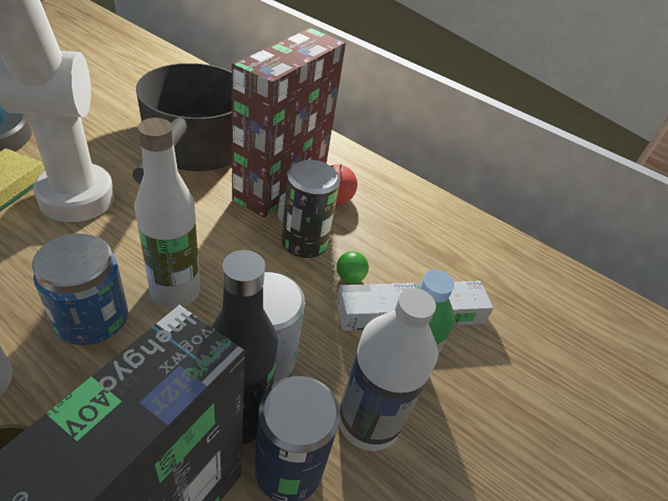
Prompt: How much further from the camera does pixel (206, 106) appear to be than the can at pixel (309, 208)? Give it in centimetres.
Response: around 26.6 cm

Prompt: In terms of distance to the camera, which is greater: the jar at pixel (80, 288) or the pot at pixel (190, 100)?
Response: the pot

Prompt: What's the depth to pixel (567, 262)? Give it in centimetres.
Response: around 76.6 cm

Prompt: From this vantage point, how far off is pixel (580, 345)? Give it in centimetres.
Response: around 65.7 cm

